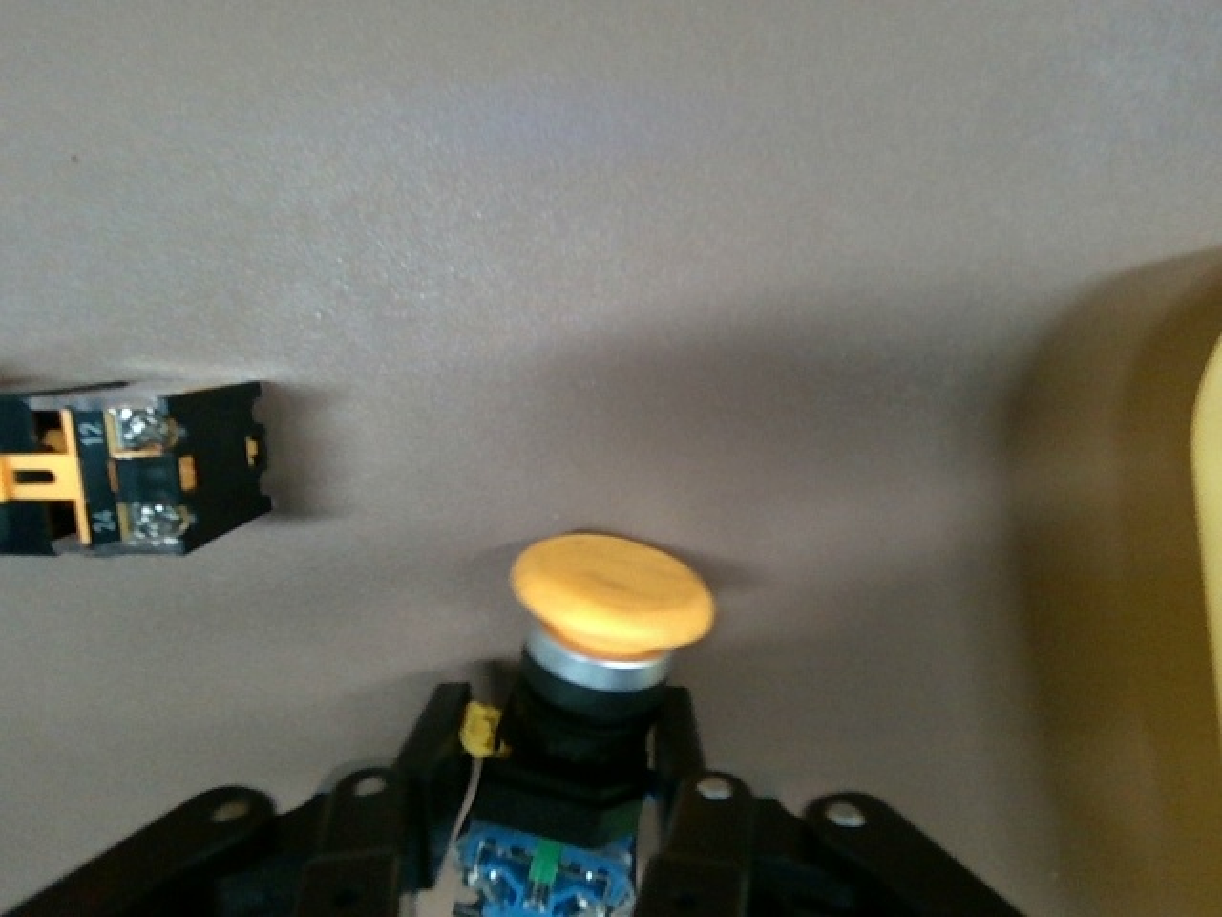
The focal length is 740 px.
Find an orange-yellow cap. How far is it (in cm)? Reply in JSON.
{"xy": [613, 597], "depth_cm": 14.0}
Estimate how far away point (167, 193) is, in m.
0.15
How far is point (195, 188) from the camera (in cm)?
15.2
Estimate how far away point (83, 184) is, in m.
0.15
